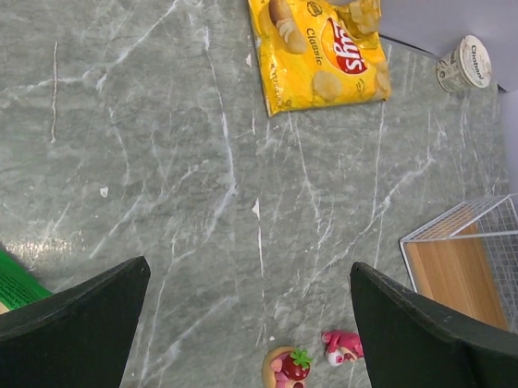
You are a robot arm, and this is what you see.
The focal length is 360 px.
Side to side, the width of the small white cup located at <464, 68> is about 9.4 cm.
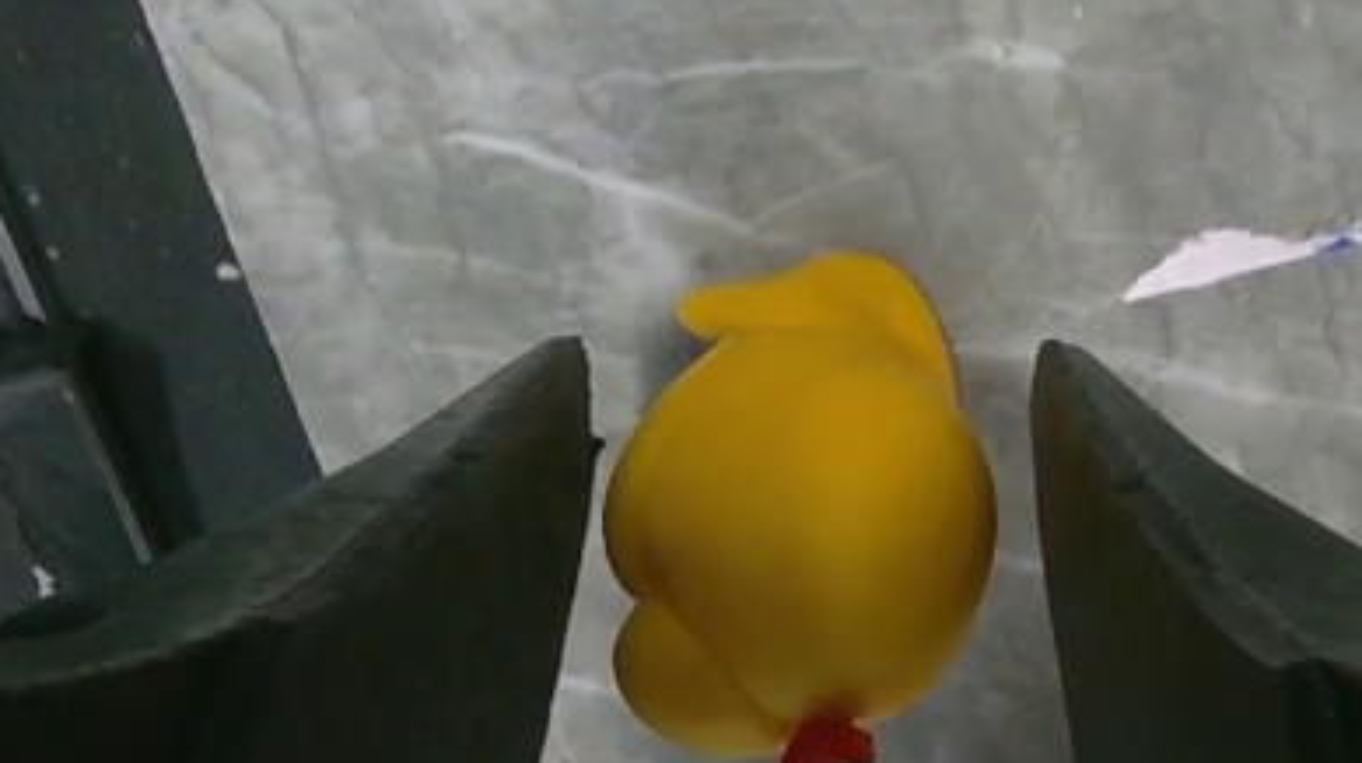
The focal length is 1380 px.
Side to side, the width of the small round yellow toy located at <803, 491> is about 3.6 cm.
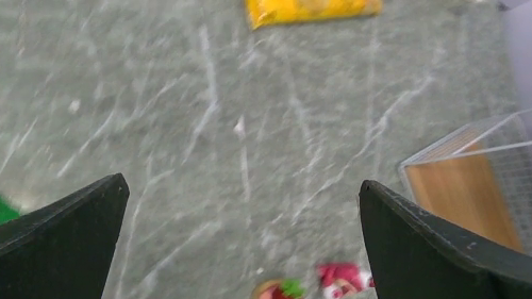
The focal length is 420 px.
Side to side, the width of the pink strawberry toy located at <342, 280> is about 3.5 cm.
